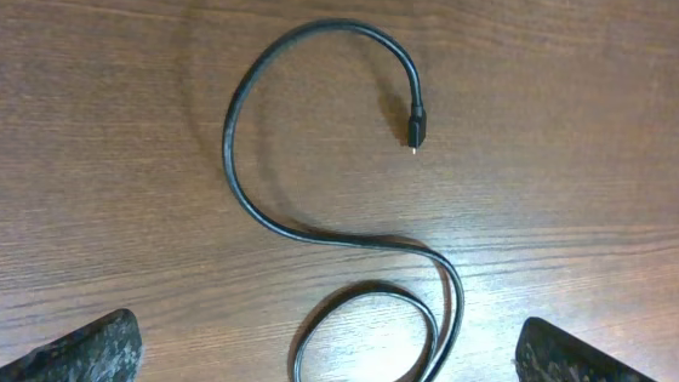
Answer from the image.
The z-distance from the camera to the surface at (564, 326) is 0.352 metres.
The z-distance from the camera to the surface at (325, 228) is 0.252 metres.
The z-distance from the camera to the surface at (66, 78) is 0.190 metres.
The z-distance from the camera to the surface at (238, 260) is 0.235 metres.
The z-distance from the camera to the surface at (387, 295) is 0.273 metres.
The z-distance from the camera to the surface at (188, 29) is 0.205 metres.
